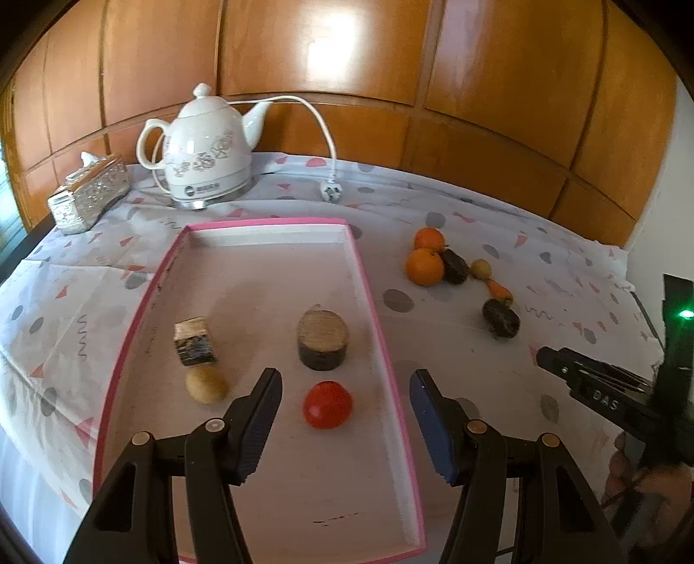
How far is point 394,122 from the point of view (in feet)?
1.313

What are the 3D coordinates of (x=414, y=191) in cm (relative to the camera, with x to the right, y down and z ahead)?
(12.7, -19.8, 44.0)

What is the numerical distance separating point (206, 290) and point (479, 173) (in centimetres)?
52.2

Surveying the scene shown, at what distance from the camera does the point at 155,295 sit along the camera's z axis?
19.3 cm

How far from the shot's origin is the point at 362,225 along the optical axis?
0.327 metres

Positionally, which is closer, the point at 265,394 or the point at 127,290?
the point at 265,394

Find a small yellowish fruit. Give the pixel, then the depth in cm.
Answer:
[207,384], 14.4 cm

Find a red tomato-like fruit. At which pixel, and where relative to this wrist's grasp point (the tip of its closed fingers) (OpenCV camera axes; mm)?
(328, 404), offset (-9, 23, 12)

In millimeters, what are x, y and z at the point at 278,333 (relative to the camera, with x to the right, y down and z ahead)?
(-52, 24, 203)

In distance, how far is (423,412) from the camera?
3.65 inches

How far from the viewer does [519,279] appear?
1.045ft

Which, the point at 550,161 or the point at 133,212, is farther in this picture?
the point at 550,161

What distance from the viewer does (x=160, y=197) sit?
36.8cm

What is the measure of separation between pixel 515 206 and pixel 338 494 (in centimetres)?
59.0

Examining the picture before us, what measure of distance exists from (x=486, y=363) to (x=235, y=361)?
0.209 meters

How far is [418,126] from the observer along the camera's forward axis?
15.82 inches

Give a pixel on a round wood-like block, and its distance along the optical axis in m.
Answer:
(323,345), 0.170 m

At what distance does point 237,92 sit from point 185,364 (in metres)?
0.496

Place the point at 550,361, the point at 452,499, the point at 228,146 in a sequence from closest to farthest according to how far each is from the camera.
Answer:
the point at 452,499 < the point at 550,361 < the point at 228,146

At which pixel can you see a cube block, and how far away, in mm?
[194,343], 154 mm

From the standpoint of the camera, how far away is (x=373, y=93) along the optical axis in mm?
362
